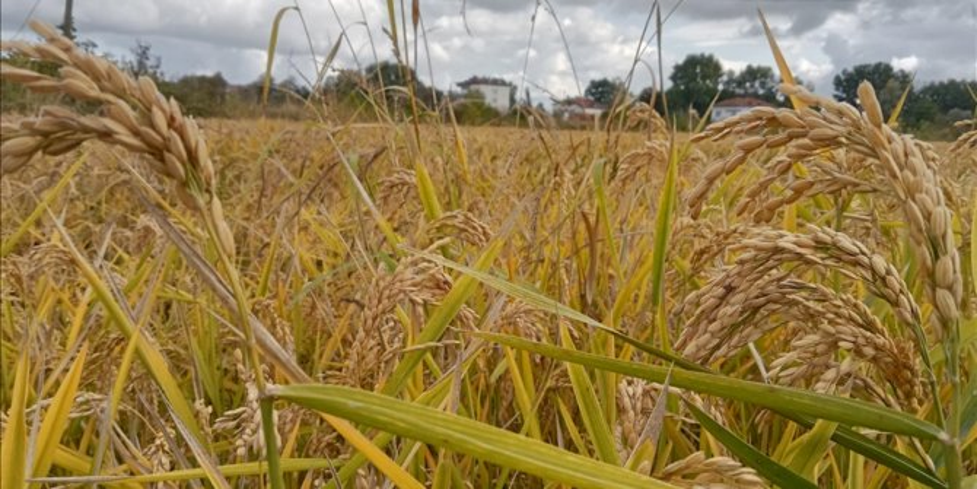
Estimate how far from the lens the spot at pixel 142,142 is. (in mm) Roughly is fine. Return JSON.
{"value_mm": 290}

distance from camera to the blade of grass located at 744,390 in mm? Roughly is fine. Return JSON.
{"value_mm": 381}

I want to know how far the wheat-like spike located at 880,153 is from the camera. (in mm) Roughly is fine. Return JSON.
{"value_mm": 351}

Find out if the spot at pixel 843,336 is farther than 800 millimetres from the camera
Return JSON.
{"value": false}

camera to the spot at pixel 764,289 distance pls
(in mm) Roughly is fine. Return JSON.
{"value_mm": 402}

Give me the range from the camera to the spot at pixel 719,316. (in mm) Roughly is fine. Return JSON.
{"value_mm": 404}

